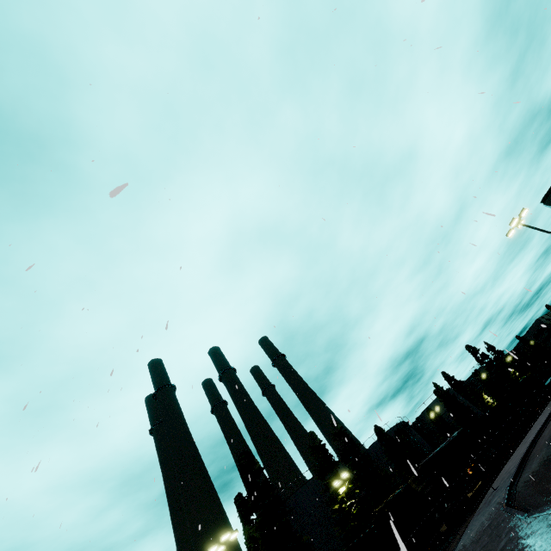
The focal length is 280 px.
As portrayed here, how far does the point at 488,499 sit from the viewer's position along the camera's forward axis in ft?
75.5

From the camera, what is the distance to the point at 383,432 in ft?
156

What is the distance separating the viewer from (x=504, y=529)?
12969mm

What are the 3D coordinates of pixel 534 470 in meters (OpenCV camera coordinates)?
(17.75, 13.38, 18.91)

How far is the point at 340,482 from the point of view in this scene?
33.9 meters

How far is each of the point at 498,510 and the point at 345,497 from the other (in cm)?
1968

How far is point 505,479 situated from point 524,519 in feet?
52.7

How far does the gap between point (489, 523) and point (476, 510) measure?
12042 mm

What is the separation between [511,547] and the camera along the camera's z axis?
1045cm

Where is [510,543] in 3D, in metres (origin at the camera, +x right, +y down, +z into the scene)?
(9.28, 10.61, 10.90)

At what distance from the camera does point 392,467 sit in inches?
1892

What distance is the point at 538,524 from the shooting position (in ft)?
32.4

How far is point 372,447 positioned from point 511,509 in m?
41.7

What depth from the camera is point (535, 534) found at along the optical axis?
945 centimetres

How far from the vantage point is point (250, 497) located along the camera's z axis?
33.8 meters

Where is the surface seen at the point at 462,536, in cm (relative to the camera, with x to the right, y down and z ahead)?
(1395, 1947, 2053)
